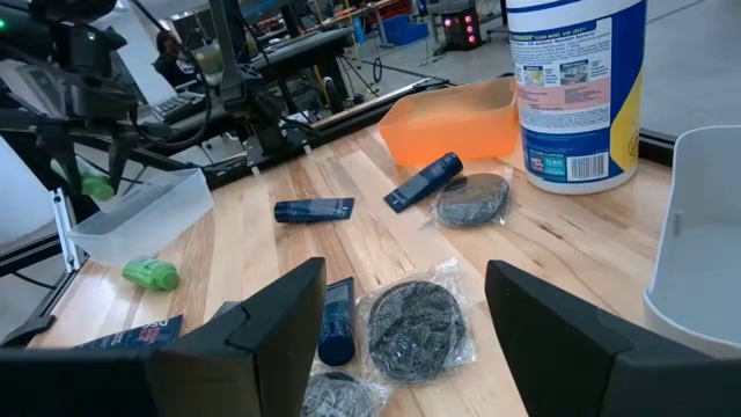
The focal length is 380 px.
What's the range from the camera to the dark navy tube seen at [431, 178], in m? Roughly 0.461 metres
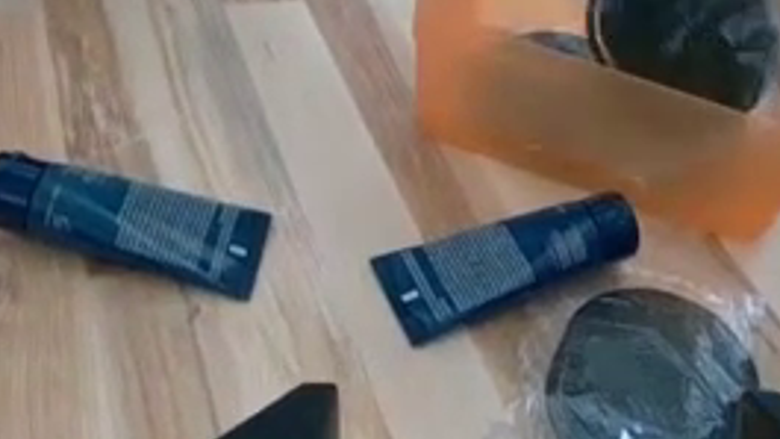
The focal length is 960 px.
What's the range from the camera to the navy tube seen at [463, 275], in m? Roughly 0.371 metres
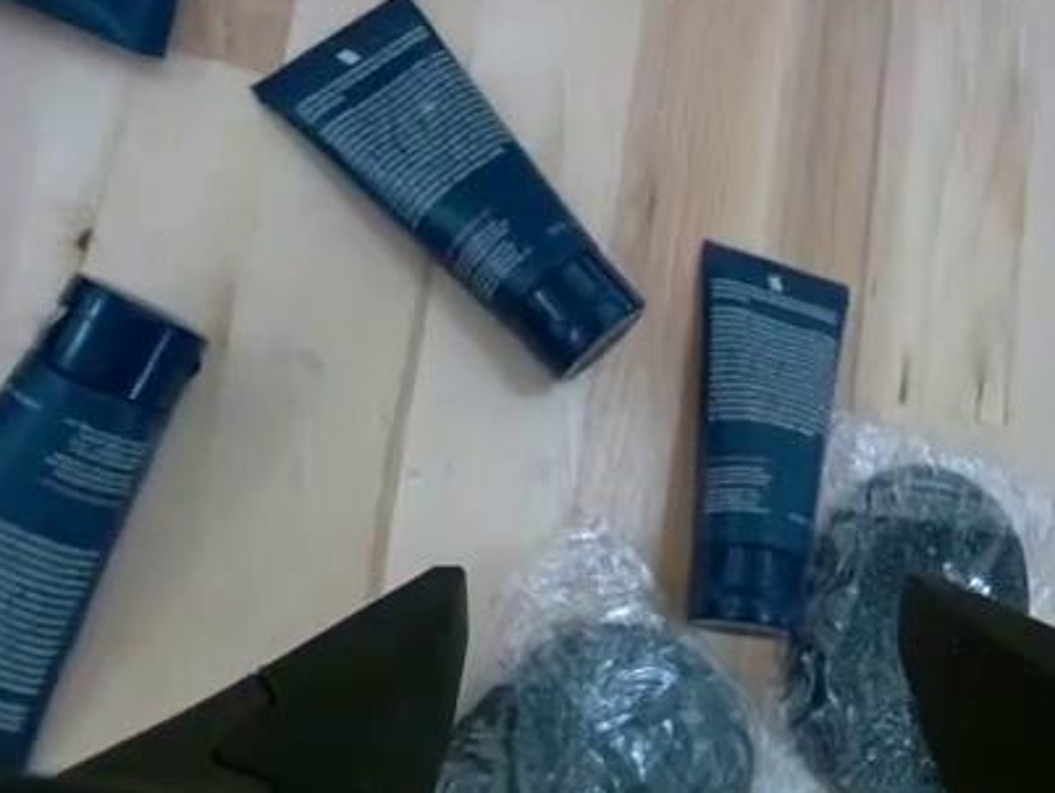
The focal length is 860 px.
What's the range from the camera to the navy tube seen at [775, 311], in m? Roughly 0.230 metres
